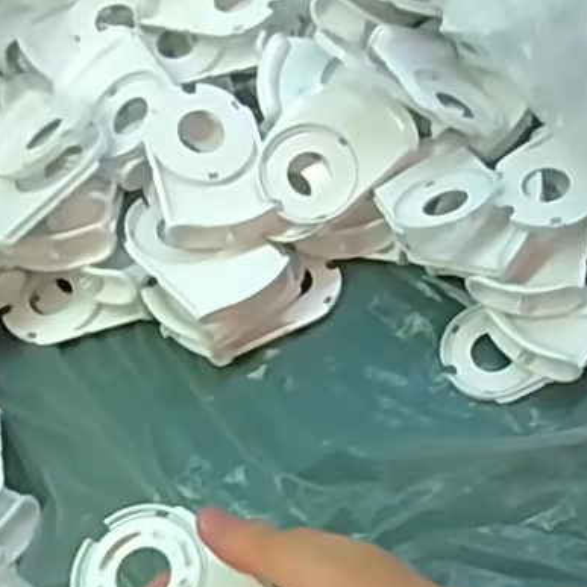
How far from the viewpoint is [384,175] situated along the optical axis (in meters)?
0.456

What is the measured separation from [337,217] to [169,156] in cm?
9.0

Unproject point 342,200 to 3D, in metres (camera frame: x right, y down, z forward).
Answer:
(0.026, -0.048, 0.456)

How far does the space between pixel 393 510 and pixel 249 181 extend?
181mm

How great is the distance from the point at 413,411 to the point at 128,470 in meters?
0.139

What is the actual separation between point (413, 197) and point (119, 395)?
0.181m

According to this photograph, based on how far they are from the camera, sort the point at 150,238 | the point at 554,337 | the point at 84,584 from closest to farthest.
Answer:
the point at 84,584 < the point at 554,337 < the point at 150,238

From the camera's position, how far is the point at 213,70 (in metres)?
0.511

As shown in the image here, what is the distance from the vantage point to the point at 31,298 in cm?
51.0

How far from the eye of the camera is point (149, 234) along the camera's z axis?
46.5 centimetres

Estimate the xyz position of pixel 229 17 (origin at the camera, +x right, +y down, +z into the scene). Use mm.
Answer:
(-34, -156, 506)

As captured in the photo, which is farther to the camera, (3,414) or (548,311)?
(3,414)

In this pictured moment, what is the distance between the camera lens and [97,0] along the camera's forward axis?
0.550 m

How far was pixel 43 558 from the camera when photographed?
419 millimetres

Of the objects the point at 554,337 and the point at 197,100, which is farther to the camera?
the point at 197,100

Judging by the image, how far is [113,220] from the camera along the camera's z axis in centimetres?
47.6

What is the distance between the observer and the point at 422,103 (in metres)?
0.433

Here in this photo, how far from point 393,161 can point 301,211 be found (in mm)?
55

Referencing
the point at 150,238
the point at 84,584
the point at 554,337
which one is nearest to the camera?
the point at 84,584

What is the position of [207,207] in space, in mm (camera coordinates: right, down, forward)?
(-42, -43, 452)

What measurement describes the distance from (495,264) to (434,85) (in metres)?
0.102
